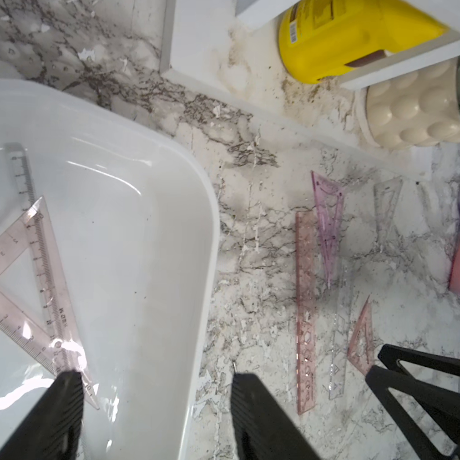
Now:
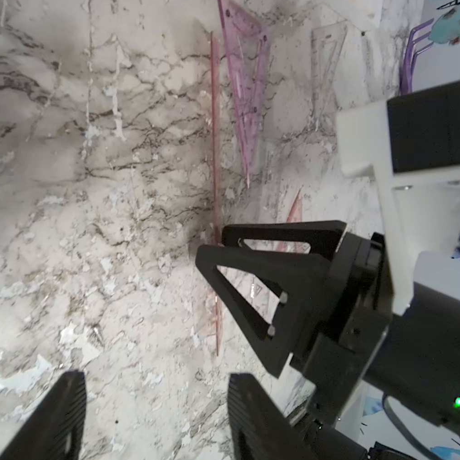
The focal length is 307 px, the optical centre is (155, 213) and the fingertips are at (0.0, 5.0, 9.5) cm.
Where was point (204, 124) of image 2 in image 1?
[301, 245]
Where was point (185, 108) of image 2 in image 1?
[291, 236]
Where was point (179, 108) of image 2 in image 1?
[288, 236]
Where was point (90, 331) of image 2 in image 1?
[231, 363]
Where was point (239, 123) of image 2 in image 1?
[323, 246]
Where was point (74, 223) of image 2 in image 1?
[231, 296]
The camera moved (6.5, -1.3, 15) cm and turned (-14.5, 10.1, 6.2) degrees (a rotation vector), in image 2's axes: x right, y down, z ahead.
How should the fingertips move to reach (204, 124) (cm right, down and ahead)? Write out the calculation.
In image 1: (301, 245)
Lens distortion: small
With the camera's turn undone = (301, 245) rotated by (14.5, -10.1, -6.2) degrees = (239, 155)
Shift in x = 239 - 204 = 35 px
Pixels from centre = 239 - 155 = 84 px
Depth = (focal length * move right - pixels from centre * move ahead) / shift = (307 * 6.5 - 84 * 15) / 35 = (1995.5 - 1260) / 35 = 735.5 / 35 = 21.0 cm
Right of the camera: about 3.4 cm
Down from the camera: about -5.7 cm
From the fingertips = (right, down, depth) - fingertips = (3.4, -5.7, 21.0) - (0.0, 5.0, 9.5) = (3.4, -10.7, 11.5) cm
Would closing now pinch that exact spot? no
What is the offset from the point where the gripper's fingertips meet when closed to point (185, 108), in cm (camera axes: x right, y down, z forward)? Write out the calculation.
In image 1: (291, 236)
Lens distortion: small
With the camera's turn undone = (291, 236) rotated by (14.5, -10.1, -6.2) degrees = (230, 147)
Shift in x = 230 - 185 = 45 px
Pixels from centre = 230 - 155 = 75 px
Depth = (focal length * move right - pixels from centre * move ahead) / shift = (307 * 6.5 - 75 * 15) / 45 = (1995.5 - 1125) / 45 = 870.5 / 45 = 19.3 cm
Right of the camera: about 1.9 cm
Down from the camera: about -6.2 cm
From the fingertips = (right, down, depth) - fingertips = (1.9, -6.2, 19.3) - (0.0, 5.0, 9.5) = (1.9, -11.2, 9.8) cm
Would closing now pinch that exact spot? no
